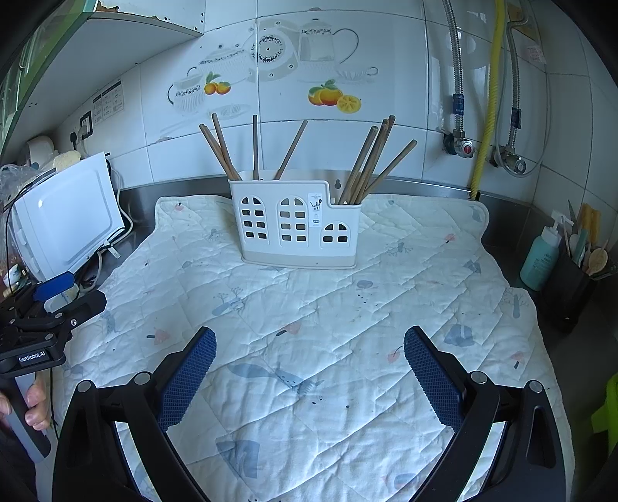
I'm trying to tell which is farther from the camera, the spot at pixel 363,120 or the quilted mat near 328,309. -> I'd go with the spot at pixel 363,120.
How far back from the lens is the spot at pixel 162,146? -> About 461 mm.
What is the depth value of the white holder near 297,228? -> 344 mm or so.
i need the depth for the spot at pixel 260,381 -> That's 221 mm.
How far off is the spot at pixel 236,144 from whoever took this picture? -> Roughly 447 mm from the viewpoint.
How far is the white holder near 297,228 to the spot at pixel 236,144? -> About 267 mm, straight-line.
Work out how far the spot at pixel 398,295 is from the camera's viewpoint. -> 321 mm.
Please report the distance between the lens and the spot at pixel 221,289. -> Around 340 mm.
